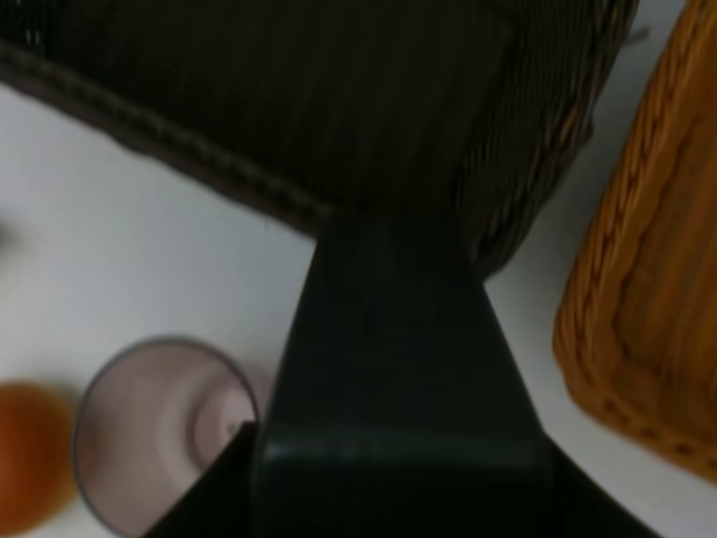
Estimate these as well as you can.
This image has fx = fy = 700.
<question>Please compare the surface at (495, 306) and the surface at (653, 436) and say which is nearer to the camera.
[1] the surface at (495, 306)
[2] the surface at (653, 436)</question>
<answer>[2]</answer>
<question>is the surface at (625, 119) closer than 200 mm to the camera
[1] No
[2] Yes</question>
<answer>[1]</answer>
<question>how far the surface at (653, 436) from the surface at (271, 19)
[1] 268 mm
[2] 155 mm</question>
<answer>[1]</answer>
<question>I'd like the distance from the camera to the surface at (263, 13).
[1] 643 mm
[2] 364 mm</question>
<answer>[2]</answer>
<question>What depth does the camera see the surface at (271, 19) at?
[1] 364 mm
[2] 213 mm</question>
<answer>[1]</answer>
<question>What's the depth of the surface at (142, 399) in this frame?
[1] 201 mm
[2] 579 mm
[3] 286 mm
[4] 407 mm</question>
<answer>[3]</answer>
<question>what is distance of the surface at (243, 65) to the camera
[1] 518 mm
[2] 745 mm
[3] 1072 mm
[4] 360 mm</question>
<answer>[4]</answer>
